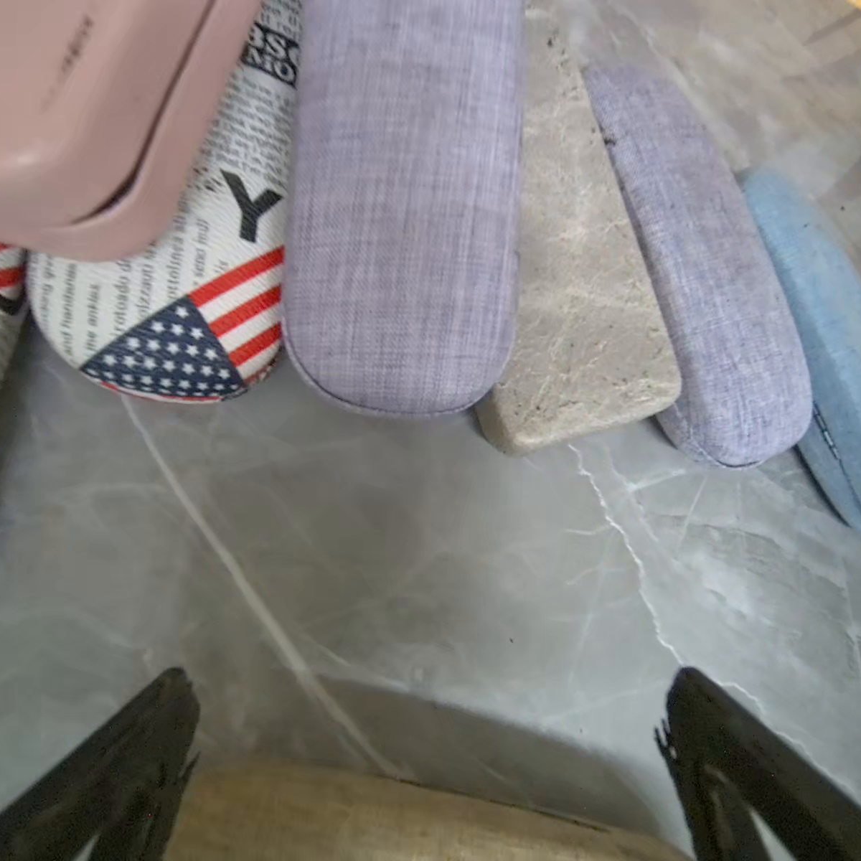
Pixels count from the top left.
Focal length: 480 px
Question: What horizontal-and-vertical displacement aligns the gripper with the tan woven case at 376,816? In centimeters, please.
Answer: 1.2 left, 3.9 down

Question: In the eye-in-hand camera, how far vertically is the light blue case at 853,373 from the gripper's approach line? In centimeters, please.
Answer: 2.1 up

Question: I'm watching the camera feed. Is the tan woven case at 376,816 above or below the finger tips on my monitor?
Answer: below

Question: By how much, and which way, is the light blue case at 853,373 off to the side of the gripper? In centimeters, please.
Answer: 16.3 right

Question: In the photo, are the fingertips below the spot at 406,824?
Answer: no

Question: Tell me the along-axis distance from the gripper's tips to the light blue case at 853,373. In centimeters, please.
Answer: 11.1

